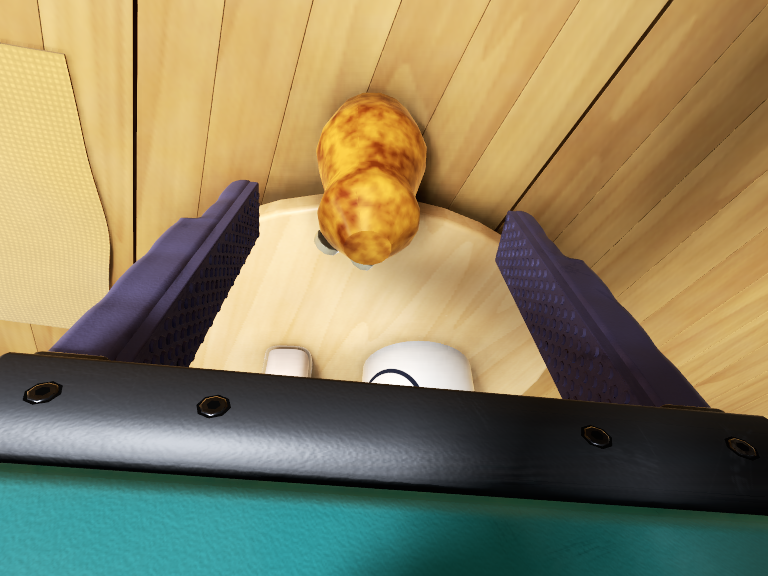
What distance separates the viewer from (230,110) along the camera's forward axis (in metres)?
0.303

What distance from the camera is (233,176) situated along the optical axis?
0.341m

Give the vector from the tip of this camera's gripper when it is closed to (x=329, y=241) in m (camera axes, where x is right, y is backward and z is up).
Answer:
(-0.028, -0.051, -0.003)

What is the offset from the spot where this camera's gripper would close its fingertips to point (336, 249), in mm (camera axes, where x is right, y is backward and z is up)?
(-24, -52, -7)

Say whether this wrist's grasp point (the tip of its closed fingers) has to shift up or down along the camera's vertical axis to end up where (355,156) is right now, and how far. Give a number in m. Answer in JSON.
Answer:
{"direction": "up", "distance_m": 0.041}

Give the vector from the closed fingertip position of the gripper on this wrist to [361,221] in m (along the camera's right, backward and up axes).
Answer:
(-0.010, -0.027, 0.004)

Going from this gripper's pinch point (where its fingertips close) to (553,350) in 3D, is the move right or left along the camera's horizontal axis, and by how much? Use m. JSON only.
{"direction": "right", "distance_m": 0.052}

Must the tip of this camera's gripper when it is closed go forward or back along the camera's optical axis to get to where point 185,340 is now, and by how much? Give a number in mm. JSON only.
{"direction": "back", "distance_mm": 81}

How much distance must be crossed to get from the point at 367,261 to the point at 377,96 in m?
0.105

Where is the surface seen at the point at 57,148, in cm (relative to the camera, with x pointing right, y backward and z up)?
(-21.7, -32.3, 9.3)

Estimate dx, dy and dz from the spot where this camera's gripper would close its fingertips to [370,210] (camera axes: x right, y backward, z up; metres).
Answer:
(-0.006, -0.027, 0.010)

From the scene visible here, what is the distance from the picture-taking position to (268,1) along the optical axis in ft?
0.840

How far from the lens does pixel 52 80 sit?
28.8 cm

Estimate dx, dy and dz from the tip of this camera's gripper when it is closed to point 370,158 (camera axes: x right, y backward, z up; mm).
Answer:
(-6, -45, 39)

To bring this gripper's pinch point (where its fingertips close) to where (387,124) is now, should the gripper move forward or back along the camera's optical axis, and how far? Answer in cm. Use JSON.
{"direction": "forward", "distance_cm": 5.7}

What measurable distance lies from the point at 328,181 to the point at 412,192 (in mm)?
47

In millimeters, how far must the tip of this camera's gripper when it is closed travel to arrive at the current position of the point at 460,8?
137

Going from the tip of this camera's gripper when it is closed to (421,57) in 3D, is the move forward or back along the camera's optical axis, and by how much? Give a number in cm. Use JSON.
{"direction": "forward", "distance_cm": 7.1}

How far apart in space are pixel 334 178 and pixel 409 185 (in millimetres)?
39

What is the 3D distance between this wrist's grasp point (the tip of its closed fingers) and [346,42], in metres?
0.129
